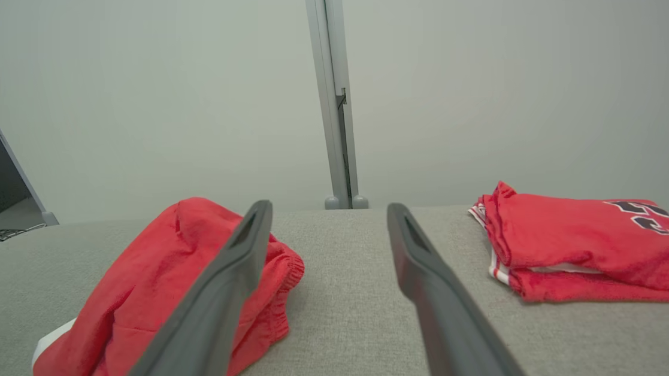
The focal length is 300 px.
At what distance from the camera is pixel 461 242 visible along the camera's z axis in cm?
32.5

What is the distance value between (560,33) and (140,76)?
2.874 ft

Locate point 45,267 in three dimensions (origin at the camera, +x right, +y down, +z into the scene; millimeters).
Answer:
(-398, 109, 381)

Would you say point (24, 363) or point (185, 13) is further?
point (185, 13)

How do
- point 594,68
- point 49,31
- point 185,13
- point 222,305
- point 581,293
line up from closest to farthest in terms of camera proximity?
point 222,305 → point 581,293 → point 594,68 → point 185,13 → point 49,31

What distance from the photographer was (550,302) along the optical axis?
0.774ft

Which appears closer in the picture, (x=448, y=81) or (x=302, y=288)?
(x=302, y=288)

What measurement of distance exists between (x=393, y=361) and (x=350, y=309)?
0.058 metres

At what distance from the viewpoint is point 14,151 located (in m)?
0.835

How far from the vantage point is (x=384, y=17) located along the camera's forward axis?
55.4cm

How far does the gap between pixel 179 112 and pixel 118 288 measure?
2.027ft

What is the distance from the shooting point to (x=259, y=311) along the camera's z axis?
0.650 ft

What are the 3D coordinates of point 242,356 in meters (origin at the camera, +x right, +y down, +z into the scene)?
(-0.067, 0.122, 0.206)

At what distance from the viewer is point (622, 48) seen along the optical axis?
0.511 m

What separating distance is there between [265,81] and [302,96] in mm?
87

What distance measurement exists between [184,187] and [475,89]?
0.748 meters

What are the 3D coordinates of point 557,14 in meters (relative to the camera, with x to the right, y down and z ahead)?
(0.394, -0.309, 0.509)

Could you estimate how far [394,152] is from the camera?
0.666 meters

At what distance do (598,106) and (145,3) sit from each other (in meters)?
0.943

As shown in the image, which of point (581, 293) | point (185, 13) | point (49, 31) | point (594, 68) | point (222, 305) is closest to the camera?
point (222, 305)

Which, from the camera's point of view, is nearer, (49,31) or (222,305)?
(222,305)

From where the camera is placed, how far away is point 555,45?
52.9 cm

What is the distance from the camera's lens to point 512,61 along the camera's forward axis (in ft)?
1.811
